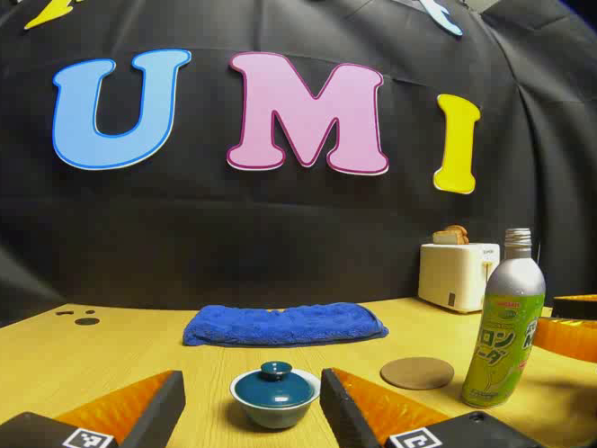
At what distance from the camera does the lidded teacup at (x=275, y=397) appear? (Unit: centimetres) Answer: 18.7 cm
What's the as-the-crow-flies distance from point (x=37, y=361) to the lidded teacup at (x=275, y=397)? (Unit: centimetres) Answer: 34.1 cm
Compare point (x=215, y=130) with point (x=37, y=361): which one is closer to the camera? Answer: Point (x=37, y=361)
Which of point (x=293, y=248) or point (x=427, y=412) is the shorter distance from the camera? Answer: Point (x=427, y=412)
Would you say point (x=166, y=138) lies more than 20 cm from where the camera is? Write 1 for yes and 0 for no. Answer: 1
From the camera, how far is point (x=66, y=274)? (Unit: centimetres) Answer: 49.4 cm
